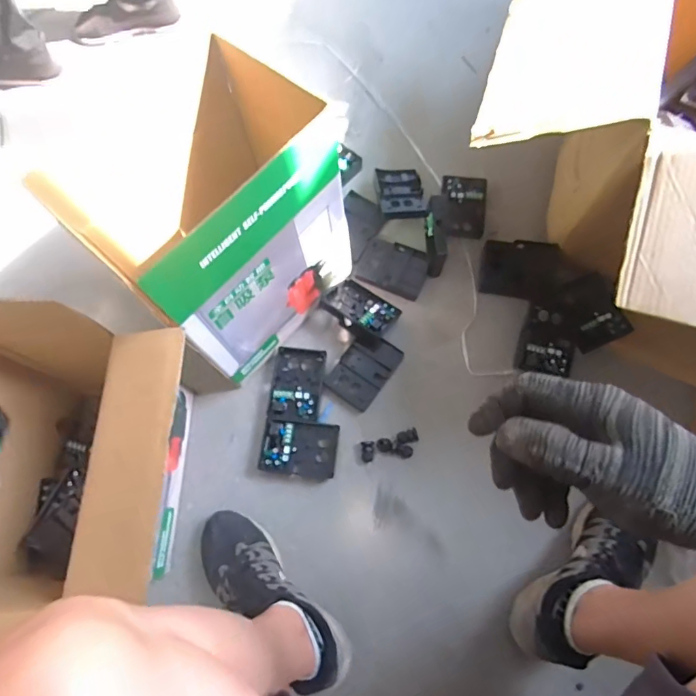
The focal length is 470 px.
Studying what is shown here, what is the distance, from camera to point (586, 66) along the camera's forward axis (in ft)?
2.09

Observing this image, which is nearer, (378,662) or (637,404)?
(637,404)

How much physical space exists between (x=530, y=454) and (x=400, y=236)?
2.325 ft

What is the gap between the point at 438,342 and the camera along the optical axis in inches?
32.43

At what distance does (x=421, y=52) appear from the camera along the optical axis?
1.07 metres

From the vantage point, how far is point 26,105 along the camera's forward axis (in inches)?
39.76

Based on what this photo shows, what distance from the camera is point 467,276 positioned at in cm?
87.8

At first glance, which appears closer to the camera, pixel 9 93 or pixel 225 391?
pixel 225 391

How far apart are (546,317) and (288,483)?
0.52 metres

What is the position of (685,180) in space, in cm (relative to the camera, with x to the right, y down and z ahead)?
(37.8, -18.7, 52.8)

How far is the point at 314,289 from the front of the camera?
0.80 metres

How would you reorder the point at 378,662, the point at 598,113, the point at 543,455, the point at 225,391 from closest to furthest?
the point at 543,455, the point at 598,113, the point at 378,662, the point at 225,391

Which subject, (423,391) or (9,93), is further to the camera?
(9,93)

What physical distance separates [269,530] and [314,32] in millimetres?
1072

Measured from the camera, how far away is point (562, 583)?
24.15 inches

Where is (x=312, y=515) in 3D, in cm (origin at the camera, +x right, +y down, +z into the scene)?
(-5.6, 26.8, 75.4)

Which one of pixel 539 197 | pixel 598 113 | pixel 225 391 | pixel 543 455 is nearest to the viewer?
pixel 543 455

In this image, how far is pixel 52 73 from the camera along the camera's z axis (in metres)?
1.02

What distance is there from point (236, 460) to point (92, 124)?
0.84 metres

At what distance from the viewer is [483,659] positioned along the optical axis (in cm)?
67.0

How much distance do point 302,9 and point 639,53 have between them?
820 mm

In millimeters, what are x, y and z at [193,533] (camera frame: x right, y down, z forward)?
(-244, 294, 747)

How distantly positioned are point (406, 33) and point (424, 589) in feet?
3.75
